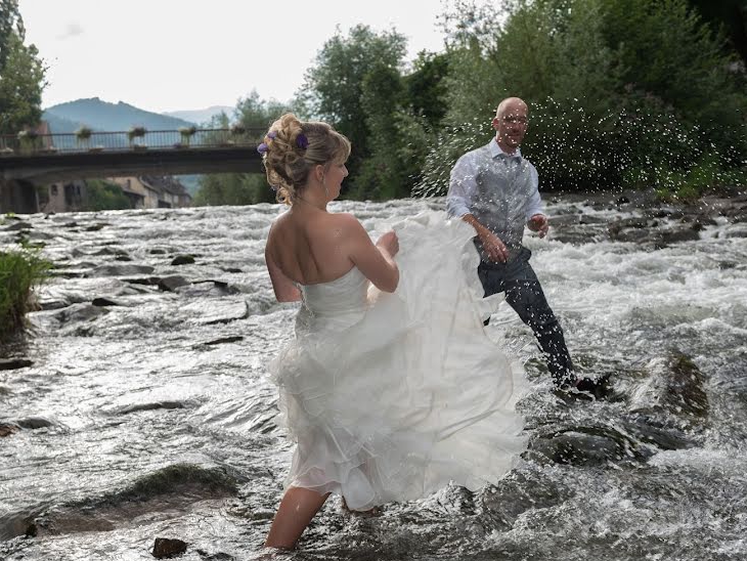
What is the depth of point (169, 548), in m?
3.908
